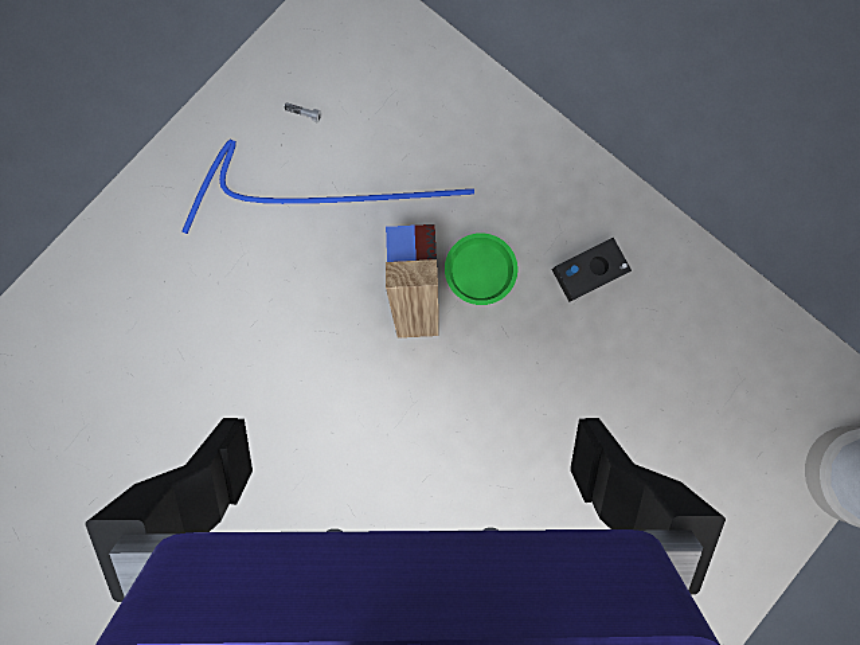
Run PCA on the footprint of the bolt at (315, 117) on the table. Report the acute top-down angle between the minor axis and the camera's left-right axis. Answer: about 68°
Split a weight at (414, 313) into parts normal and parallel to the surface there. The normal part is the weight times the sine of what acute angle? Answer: about 19°
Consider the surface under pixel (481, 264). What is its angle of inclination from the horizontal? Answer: about 0°
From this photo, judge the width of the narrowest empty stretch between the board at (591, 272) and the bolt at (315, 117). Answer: about 11.0 inches
